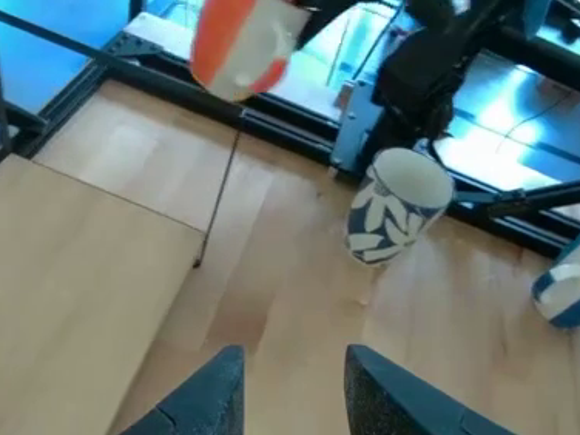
[request] If I want the fingers aimed exactly at the orange-red mug, how do I shift them without going forward?
[reply] left by 1.6 cm; up by 9.9 cm
[request] how far forward must the claw go to be level with the orange-red mug
[reply] about 33.7 cm
